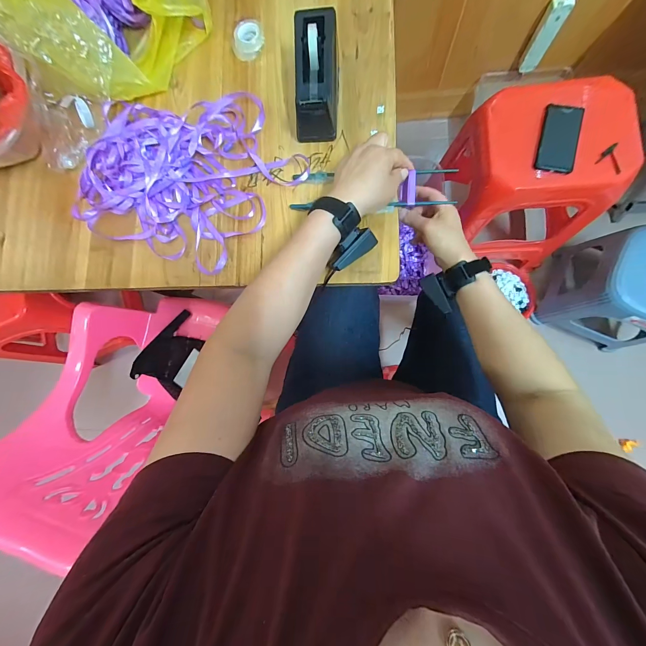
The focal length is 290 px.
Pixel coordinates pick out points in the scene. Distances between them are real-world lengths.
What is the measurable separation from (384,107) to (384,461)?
0.49 metres

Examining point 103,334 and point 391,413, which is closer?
point 391,413

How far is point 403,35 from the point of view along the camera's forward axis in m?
0.90

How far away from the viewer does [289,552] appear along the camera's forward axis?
0.552 ft

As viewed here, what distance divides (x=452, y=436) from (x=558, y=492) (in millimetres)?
71

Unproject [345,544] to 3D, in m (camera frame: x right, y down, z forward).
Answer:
(0.013, 0.129, 0.167)

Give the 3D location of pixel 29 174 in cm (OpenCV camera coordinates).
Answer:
(-51.0, -25.8, 49.7)

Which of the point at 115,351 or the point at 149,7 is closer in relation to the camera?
the point at 149,7

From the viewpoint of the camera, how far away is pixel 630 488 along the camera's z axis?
198mm

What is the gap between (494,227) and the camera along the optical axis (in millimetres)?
1161

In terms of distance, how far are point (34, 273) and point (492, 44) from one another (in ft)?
4.52

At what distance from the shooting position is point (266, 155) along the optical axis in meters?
0.44

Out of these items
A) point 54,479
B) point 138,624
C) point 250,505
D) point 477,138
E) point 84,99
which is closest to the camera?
point 138,624

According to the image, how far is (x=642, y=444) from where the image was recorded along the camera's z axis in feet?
3.48

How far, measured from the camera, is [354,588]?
0.487ft

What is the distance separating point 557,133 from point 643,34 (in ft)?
3.01

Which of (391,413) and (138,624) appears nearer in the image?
(138,624)

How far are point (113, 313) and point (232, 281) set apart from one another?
56.0 centimetres

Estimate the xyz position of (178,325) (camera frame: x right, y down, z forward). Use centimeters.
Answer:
(-44.7, 0.8, 88.4)

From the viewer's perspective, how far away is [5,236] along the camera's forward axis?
489mm

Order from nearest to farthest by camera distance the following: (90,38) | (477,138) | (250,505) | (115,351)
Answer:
(250,505) → (90,38) → (477,138) → (115,351)

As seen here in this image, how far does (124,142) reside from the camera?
1.480 feet

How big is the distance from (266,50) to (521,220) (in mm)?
1069
